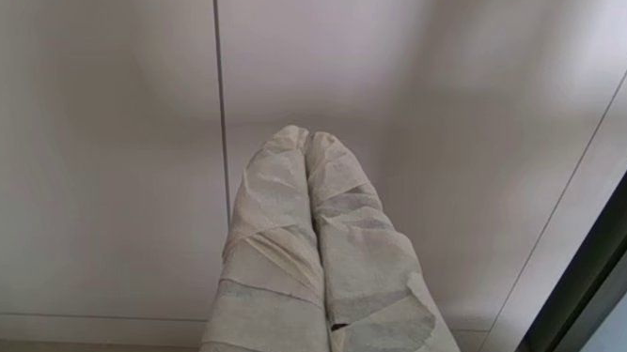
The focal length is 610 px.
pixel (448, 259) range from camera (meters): 1.00
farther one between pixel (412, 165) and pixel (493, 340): pixel (493, 340)
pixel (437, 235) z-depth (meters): 0.95
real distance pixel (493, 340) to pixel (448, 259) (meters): 0.29
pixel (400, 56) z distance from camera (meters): 0.71
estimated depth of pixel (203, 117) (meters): 0.77
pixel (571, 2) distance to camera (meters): 0.67
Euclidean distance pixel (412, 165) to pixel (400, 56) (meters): 0.18
